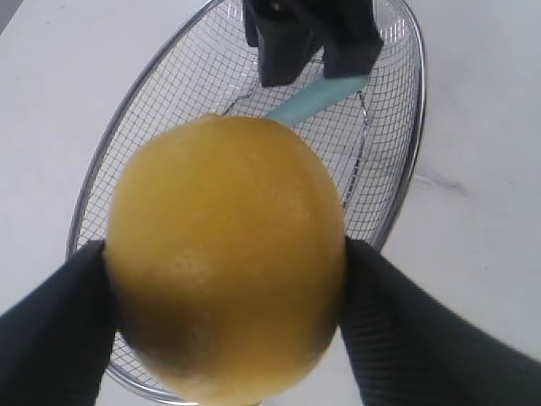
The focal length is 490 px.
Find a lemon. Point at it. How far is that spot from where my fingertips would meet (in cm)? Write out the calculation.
Where the fingertips would meet: pixel (226, 274), depth ≈ 12.0 cm
Lemon: pixel (226, 253), depth ≈ 9.5 cm
Forward = object depth - fingertip depth = 9.5 - 12.0 = -2.5 cm
Right of the fingertips ≈ 0.0 cm
Down from the fingertips ≈ -1.1 cm
Straight-line distance = sqrt(forward^2 + right^2 + down^2) = sqrt((-2.5)^2 + 0.0^2 + (-1.1)^2) = 2.7 cm
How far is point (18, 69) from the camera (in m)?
0.60
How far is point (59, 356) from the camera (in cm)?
8.3
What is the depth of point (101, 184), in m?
0.38
